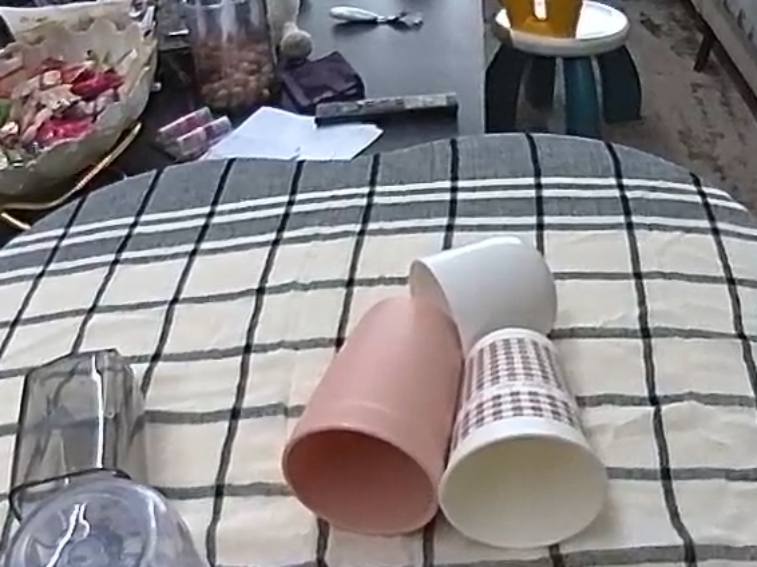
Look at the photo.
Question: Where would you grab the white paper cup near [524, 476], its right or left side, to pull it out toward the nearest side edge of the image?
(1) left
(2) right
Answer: 2

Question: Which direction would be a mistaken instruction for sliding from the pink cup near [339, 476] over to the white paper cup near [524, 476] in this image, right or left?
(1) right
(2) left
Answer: 2

